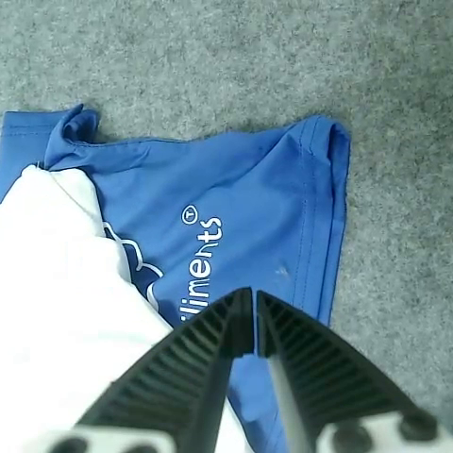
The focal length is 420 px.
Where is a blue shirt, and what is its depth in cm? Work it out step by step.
Pixel: (252, 217)
Edges: (163, 316), (171, 139)
Apparent span = √((171 − 163)² + (316 − 139)²) = 177 px
Actual span ≈ 11.7 cm
Depth = focal length × actual span / apparent span = 420 × 11.7 / 177 = 27.8 cm
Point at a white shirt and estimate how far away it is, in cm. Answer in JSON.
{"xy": [43, 284], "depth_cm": 29.1}
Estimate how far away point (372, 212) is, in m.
0.26
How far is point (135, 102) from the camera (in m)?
0.29
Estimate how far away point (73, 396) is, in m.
0.30
